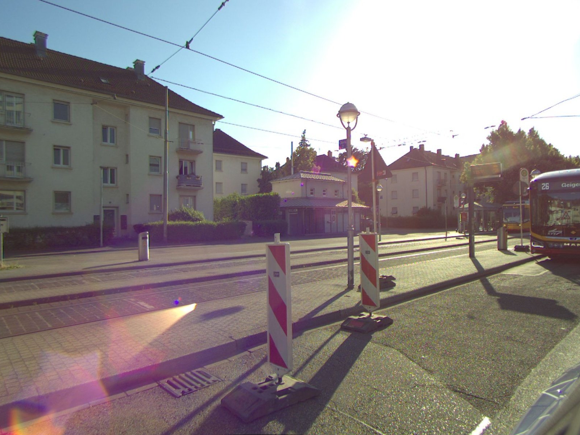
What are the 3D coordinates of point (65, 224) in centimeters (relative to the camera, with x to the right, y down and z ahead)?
(-1478, 44, 2268)

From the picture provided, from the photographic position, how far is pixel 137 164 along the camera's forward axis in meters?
26.1

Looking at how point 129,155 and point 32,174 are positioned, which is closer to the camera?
point 32,174

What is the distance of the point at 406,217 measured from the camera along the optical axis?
54.1 meters

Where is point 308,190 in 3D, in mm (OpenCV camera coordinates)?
(1796, -2602, 36231)

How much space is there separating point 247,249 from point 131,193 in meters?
12.2

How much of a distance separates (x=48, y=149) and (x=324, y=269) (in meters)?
20.7

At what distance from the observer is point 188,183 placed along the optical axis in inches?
1122

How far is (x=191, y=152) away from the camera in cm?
2938

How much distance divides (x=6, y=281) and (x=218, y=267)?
570cm

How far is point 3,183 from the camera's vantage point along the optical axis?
66.8ft

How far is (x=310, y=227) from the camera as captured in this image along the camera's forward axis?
3369 cm

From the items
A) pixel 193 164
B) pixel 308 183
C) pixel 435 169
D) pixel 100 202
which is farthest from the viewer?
pixel 435 169

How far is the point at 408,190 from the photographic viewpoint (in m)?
65.2

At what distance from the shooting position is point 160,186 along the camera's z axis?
27.4m

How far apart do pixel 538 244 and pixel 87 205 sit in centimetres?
2489

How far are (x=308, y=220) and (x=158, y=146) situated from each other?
1589 cm

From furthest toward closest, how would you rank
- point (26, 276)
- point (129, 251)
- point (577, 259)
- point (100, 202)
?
point (100, 202), point (129, 251), point (577, 259), point (26, 276)

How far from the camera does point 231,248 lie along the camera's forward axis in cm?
1929

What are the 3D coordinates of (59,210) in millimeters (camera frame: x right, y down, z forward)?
(-15149, -462, 22631)

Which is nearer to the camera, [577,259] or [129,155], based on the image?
[577,259]

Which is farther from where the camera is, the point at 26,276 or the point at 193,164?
the point at 193,164

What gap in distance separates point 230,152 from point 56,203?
90.1 feet
